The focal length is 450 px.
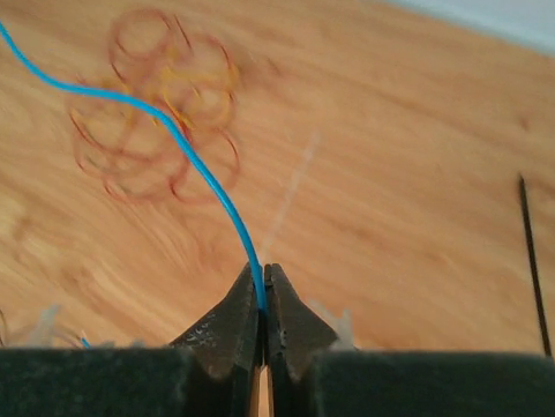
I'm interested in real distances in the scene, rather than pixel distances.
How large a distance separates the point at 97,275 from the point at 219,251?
0.395ft

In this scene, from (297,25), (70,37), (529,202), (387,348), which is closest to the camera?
(387,348)

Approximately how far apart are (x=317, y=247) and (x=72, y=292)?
0.235m

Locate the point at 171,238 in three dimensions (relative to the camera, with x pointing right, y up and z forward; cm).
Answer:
(-10.2, -2.9, 42.7)

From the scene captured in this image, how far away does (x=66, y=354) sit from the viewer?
0.041 m

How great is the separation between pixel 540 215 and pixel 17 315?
1.586 feet

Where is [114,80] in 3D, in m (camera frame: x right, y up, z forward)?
(-0.190, 0.150, 0.519)

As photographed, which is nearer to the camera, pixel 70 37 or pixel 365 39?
pixel 365 39

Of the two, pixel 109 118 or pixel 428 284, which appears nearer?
pixel 428 284

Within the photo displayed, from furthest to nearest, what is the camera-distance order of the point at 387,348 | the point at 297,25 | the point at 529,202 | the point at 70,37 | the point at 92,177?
the point at 70,37
the point at 297,25
the point at 92,177
the point at 529,202
the point at 387,348

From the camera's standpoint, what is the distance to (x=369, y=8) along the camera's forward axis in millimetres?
512

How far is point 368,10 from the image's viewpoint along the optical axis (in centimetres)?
51.1

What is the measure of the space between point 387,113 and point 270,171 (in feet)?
0.428

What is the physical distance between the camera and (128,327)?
0.396 m

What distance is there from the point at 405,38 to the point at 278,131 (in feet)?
0.573

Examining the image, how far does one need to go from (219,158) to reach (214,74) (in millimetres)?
111

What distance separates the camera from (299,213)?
421mm

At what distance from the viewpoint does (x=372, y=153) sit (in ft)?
1.433

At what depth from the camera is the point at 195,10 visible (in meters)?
0.547

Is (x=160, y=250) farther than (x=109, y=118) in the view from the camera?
No

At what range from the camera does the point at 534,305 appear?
14.24 inches

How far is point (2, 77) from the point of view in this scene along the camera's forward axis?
54.6cm

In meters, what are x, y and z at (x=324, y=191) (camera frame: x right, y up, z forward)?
(0.045, 0.016, 0.427)
